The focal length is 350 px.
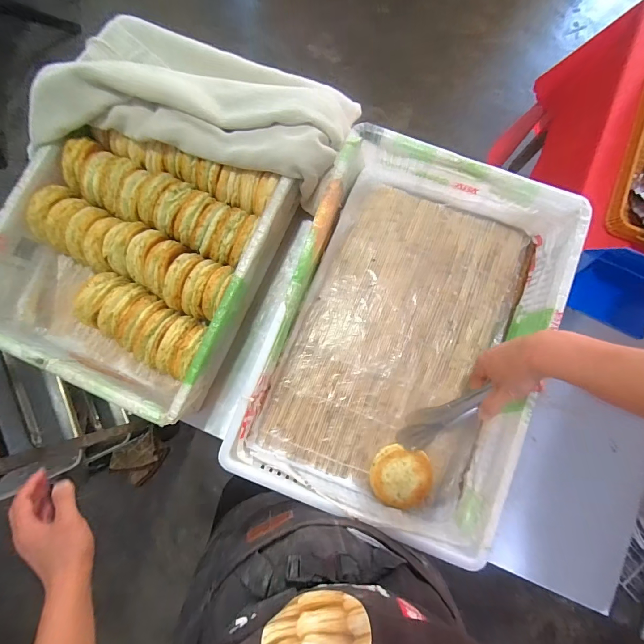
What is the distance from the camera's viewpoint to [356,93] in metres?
1.617

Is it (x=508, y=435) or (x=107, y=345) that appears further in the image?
(x=107, y=345)

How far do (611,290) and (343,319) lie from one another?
0.488 m

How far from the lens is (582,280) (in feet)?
2.203

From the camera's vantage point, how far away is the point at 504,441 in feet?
1.766

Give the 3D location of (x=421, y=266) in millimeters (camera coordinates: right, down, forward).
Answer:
(188, -106, 668)

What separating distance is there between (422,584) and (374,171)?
2.117ft

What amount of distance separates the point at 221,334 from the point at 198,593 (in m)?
0.384

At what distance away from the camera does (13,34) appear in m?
1.517

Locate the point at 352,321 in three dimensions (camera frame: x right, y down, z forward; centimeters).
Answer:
(5.6, 0.0, 65.4)

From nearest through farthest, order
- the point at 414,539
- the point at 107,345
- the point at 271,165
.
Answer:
the point at 414,539 → the point at 271,165 → the point at 107,345

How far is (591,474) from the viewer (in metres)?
0.678

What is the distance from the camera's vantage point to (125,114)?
22.82 inches

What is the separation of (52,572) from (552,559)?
0.869m

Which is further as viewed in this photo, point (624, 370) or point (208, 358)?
point (208, 358)

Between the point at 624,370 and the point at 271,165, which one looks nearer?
the point at 624,370

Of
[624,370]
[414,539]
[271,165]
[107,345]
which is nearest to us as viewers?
[624,370]

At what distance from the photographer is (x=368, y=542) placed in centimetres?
42.4

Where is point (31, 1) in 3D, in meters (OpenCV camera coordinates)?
(-1.271, -1.402, 1.541)

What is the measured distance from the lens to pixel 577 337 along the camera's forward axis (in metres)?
0.380

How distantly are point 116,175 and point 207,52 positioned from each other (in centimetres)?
26.4

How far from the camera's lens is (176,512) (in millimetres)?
1418

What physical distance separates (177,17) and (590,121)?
76.45 inches
